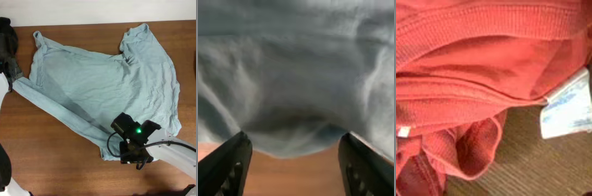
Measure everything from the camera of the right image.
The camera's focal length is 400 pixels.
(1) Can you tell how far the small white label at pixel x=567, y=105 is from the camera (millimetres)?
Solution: about 232 millimetres
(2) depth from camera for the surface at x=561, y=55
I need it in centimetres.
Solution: about 21.5 centimetres
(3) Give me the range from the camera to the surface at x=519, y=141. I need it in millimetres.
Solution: about 250 millimetres
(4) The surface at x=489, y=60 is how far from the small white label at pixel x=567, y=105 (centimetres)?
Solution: about 5.5 centimetres
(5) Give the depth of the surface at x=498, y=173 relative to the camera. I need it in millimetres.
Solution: about 253 millimetres
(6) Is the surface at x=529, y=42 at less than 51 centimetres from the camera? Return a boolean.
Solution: true
